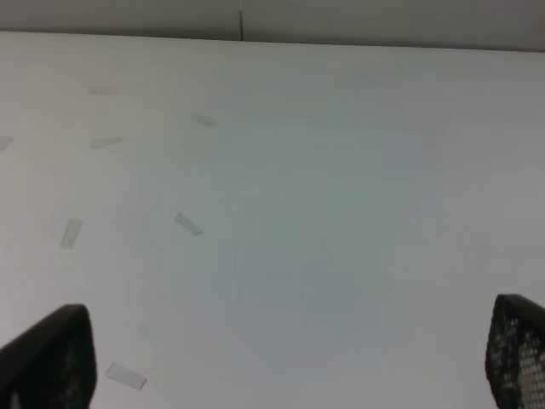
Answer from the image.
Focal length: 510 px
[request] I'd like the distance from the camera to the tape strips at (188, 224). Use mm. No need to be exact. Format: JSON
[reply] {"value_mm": 463}
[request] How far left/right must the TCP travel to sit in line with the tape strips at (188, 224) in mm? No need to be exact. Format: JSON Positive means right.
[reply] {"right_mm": -77}
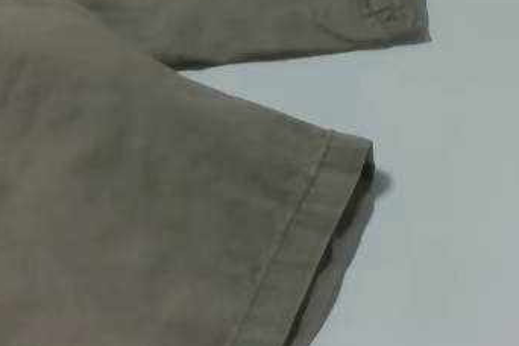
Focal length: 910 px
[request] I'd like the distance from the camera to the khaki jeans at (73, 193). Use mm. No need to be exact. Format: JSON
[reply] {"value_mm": 427}
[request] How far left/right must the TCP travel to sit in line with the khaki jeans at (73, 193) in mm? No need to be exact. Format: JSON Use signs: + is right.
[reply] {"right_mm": -100}
